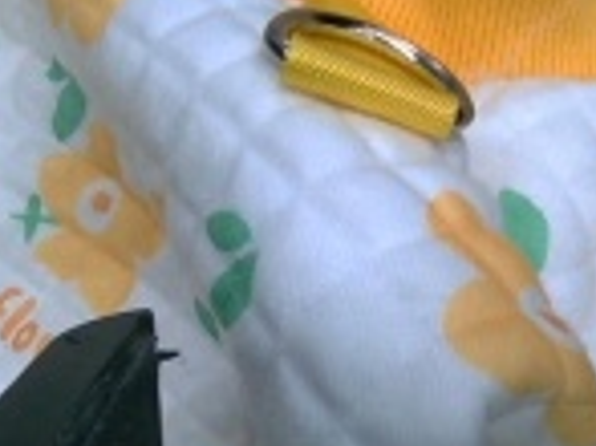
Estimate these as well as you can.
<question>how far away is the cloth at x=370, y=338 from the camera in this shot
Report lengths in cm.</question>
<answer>about 7.9 cm</answer>
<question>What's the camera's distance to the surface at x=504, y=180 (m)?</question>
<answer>about 0.127 m</answer>
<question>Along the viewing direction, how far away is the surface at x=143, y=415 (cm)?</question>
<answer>about 9.0 cm</answer>
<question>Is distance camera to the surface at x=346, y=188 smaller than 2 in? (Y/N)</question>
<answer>N</answer>
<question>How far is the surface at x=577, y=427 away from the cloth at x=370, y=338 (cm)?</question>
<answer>about 2.3 cm</answer>
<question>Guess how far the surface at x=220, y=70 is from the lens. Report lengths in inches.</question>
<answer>about 4.1 in</answer>
